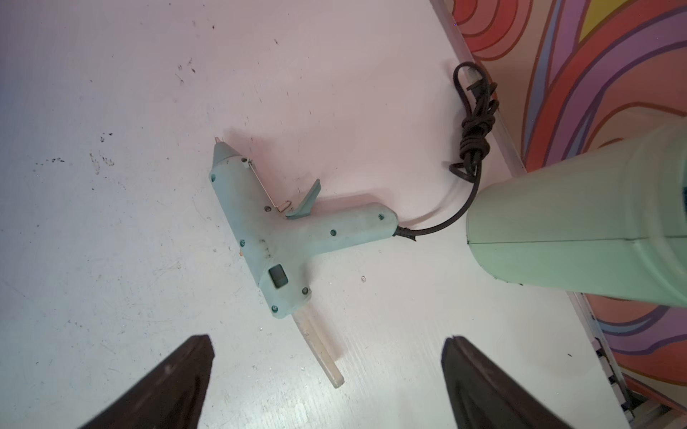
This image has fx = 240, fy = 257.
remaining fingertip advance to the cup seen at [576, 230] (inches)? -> around 2.9 inches
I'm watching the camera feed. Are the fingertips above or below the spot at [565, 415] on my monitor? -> above
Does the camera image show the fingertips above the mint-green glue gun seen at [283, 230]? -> no
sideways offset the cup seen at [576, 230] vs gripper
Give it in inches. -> 6.2 inches to the right
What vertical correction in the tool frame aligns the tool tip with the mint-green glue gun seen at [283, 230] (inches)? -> 0.9 inches down
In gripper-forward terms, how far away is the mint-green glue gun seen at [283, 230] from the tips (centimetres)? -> around 12.8 centimetres
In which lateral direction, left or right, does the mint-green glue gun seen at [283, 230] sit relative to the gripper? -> left
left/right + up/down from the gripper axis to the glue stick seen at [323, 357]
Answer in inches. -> 0.4 inches to the left, 4.7 inches down
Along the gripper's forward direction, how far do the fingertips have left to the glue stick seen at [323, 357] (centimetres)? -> around 7.9 centimetres
